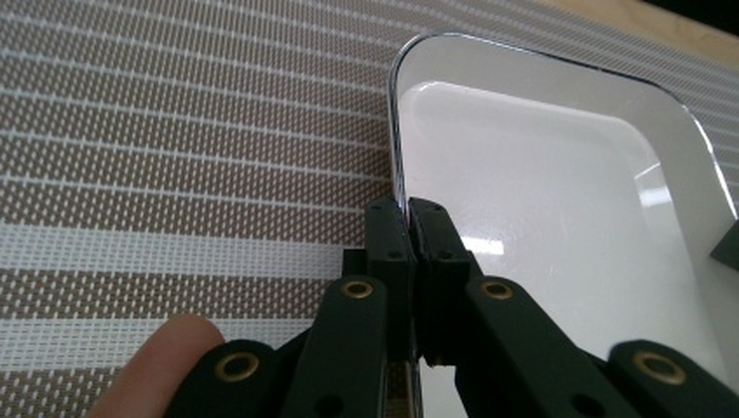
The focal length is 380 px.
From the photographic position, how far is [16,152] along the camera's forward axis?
101 millimetres

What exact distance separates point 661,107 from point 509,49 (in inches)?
3.68

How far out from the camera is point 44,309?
0.091 m

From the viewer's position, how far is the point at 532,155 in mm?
167

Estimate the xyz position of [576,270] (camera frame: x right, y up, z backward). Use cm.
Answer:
(8.3, -2.5, -15.1)

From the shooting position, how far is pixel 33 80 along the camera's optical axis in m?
0.109

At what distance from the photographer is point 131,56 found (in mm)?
121

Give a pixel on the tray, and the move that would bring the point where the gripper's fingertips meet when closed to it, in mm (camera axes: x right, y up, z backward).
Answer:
(541, 175), offset (65, 22, -51)

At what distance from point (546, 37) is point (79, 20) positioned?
0.696 feet

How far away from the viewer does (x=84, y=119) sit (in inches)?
4.31

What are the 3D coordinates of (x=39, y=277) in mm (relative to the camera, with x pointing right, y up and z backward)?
(-81, -17, -92)

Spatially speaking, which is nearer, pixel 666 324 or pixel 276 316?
pixel 276 316

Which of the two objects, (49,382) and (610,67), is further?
(610,67)

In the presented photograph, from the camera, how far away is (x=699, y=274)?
0.561 ft

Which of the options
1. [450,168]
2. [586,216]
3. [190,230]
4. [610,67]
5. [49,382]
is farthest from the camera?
[610,67]

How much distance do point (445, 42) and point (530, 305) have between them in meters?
0.106

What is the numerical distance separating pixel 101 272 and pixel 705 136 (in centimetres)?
24.2

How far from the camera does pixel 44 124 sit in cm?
10.5
